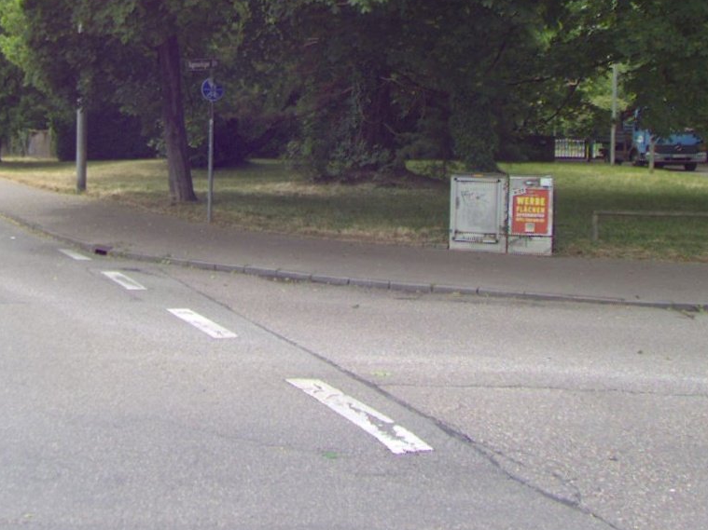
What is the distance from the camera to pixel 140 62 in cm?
1850

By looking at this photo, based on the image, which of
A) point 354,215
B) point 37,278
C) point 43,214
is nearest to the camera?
point 37,278

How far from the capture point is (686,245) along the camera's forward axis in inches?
570

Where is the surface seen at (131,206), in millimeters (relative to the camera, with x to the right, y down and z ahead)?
(-4876, -1188, 19991)

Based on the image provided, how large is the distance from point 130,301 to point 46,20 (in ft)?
36.2

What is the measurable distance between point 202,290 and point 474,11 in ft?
17.3

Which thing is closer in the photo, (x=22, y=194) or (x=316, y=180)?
(x=22, y=194)

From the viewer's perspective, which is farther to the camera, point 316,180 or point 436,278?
point 316,180

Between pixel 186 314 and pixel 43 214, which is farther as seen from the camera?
pixel 43 214

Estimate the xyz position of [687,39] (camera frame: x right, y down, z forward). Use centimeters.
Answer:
(422, -287, 1317)

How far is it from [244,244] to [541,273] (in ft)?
14.4

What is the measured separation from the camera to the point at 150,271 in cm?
1207

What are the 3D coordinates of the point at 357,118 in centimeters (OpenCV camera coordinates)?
(7, -408, 2744)

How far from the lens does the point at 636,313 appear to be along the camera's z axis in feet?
33.9

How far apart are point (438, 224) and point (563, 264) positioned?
3.34 metres

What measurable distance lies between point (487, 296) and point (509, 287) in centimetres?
50

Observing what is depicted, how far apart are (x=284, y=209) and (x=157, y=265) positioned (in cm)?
551

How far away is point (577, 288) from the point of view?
37.8ft

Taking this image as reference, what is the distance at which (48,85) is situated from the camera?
19871 mm

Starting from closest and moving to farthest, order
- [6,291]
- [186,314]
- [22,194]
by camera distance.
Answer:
[186,314] < [6,291] < [22,194]

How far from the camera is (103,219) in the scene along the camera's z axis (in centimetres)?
1758

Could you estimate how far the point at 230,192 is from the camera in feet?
76.6

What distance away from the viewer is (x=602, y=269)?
12852 millimetres
